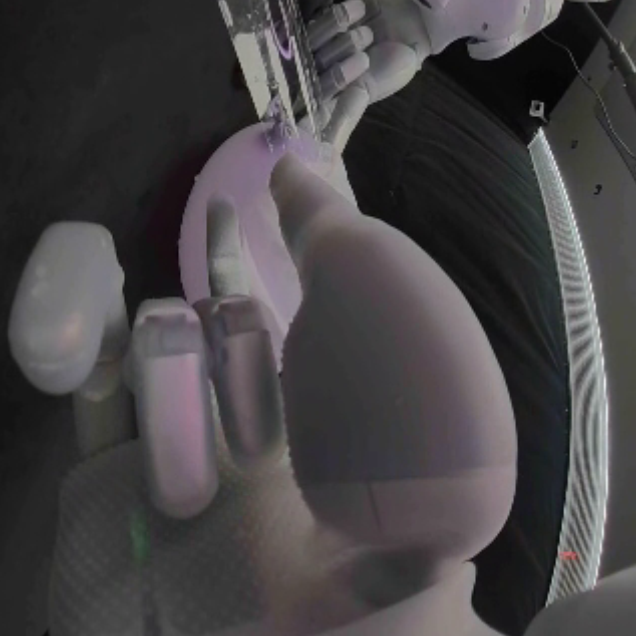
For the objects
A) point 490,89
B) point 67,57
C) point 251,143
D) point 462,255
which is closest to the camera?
point 67,57

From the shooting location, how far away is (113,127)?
10.0cm

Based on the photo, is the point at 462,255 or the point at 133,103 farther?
the point at 462,255

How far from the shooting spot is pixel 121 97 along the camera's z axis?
0.312 feet

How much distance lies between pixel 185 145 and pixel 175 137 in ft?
0.046

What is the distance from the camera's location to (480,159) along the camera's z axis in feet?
5.173

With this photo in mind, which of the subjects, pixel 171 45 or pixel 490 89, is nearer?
pixel 171 45

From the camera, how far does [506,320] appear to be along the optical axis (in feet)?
3.661

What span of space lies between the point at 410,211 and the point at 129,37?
3.924ft

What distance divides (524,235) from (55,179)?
203.3 cm

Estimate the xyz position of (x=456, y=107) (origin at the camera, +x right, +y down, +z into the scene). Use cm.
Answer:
(118.1, -132.0, 178.5)

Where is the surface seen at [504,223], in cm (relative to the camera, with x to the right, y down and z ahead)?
(114.5, -41.4, 139.5)

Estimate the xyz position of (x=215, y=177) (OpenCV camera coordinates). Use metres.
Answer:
(-0.065, -0.072, 0.155)

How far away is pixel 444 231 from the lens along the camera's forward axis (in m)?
1.159

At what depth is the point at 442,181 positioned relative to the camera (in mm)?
1300

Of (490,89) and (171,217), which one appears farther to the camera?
(490,89)

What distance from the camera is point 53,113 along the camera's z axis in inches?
2.54

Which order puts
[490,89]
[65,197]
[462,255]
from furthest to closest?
[490,89] → [462,255] → [65,197]

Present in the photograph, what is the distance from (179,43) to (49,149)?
3.60 inches

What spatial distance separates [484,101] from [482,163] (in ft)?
3.483

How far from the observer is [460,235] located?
46.81 inches

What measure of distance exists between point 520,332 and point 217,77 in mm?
1454

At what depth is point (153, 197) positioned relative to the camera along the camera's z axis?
0.158 metres
